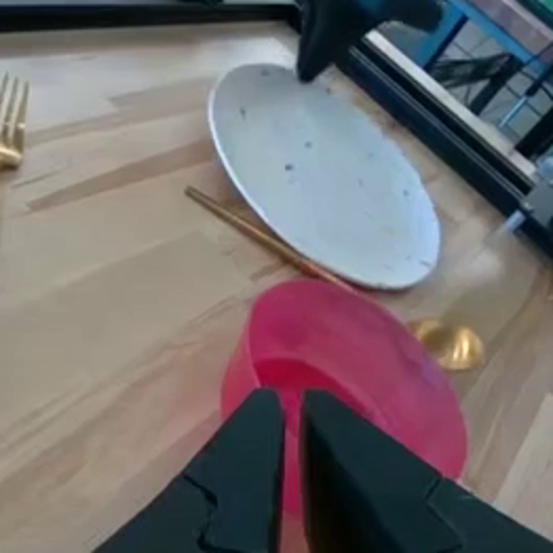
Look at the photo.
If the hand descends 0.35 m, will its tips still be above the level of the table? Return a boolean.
False.
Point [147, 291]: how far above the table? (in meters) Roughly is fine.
Its height is 0.00 m.
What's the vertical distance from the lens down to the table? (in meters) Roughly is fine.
The camera is at 0.24 m.
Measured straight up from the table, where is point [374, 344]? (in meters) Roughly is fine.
It's 0.03 m up.
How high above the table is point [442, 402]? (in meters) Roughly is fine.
Its height is 0.04 m.
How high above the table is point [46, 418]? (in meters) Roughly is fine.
Its height is 0.00 m.
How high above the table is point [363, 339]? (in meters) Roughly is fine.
It's 0.03 m up.
